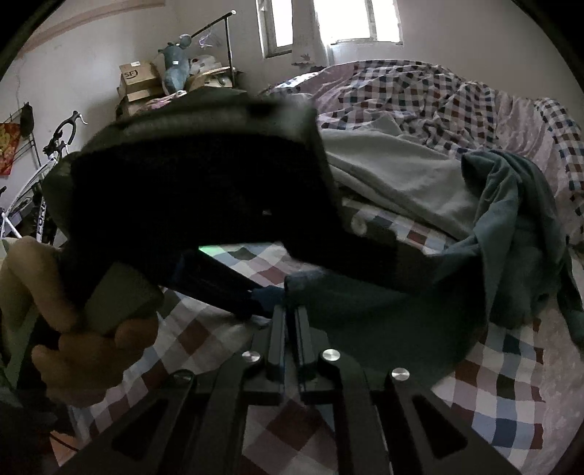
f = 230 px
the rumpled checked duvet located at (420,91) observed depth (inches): 19.4
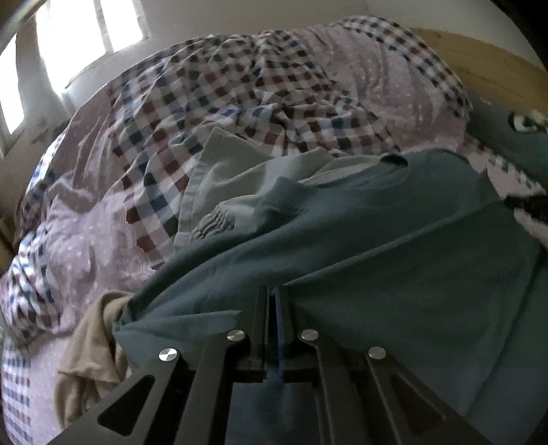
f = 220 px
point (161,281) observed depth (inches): 6.0
